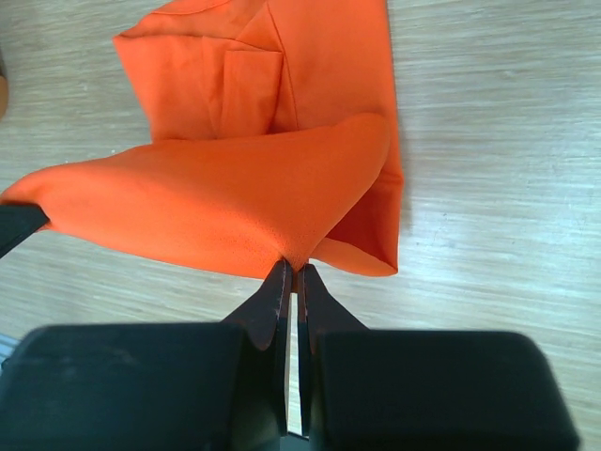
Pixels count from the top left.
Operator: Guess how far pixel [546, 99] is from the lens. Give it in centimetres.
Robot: Somewhere near 23.8 centimetres.
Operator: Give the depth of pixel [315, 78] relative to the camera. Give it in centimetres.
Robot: The depth is 28.2 centimetres.
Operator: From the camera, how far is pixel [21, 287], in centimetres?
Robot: Maybe 55.2 centimetres.
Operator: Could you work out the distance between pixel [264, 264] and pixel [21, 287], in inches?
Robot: I get 22.8 inches.
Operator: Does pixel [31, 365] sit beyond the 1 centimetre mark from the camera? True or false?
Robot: true
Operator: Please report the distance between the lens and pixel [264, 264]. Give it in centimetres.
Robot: 15.3 centimetres.
